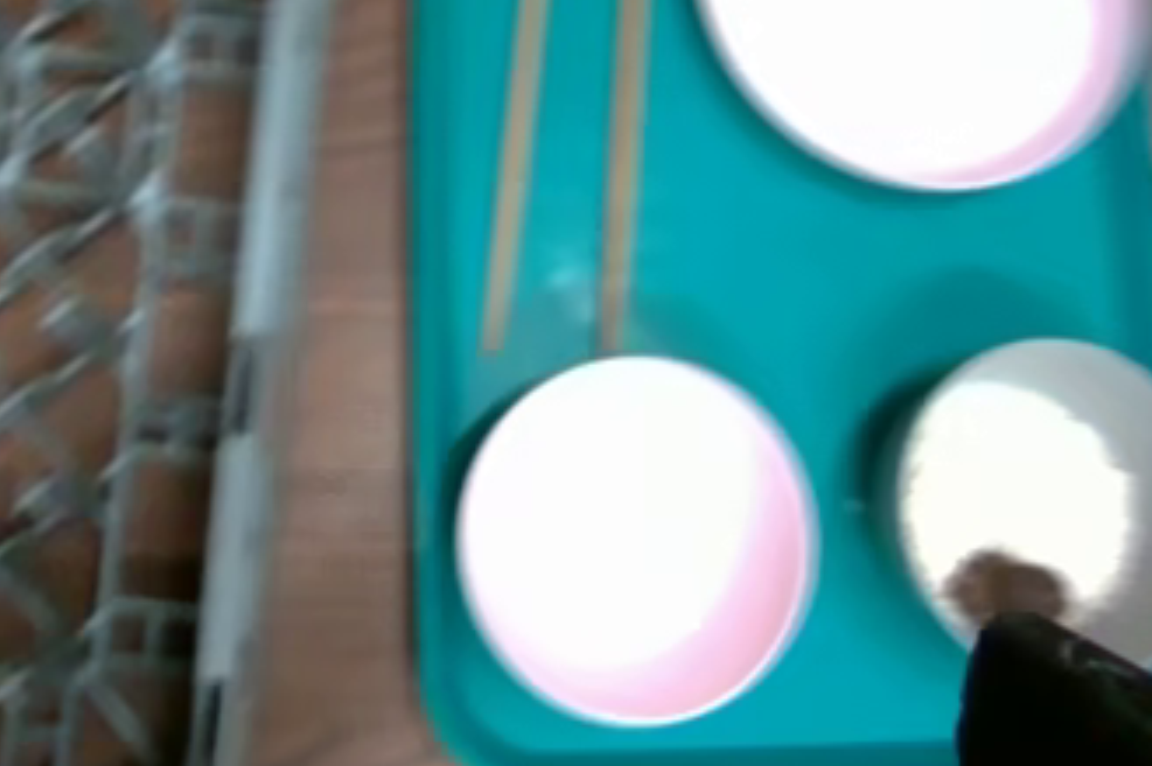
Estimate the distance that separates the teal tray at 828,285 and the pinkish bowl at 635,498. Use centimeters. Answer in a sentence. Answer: Going straight from the teal tray at 828,285 to the pinkish bowl at 635,498 covers 11.7 cm.
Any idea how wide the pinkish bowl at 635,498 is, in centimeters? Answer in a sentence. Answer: To fit around the pinkish bowl at 635,498, the fingers should spread 12.2 cm.
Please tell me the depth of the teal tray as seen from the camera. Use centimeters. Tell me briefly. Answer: The scene depth at the teal tray is 44.9 cm.
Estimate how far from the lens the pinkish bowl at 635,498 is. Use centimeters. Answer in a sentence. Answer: In camera coordinates, the pinkish bowl at 635,498 has a depth of 41.9 cm.
